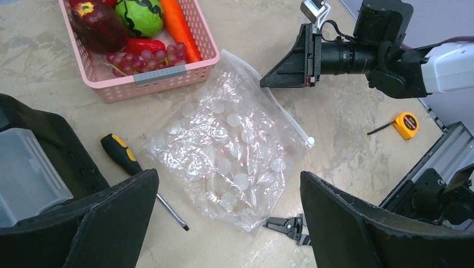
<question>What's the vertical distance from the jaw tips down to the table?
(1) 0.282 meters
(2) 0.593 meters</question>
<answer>1</answer>
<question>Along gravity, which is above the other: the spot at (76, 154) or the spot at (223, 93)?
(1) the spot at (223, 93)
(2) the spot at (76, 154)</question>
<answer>2</answer>
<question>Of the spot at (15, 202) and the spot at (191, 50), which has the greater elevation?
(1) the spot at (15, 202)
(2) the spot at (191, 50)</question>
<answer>1</answer>
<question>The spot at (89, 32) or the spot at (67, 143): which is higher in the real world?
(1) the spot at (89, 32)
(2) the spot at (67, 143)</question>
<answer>2</answer>
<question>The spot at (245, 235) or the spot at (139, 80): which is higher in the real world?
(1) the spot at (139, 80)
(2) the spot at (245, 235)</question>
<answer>1</answer>
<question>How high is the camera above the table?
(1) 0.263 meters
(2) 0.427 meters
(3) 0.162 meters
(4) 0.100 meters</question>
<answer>2</answer>
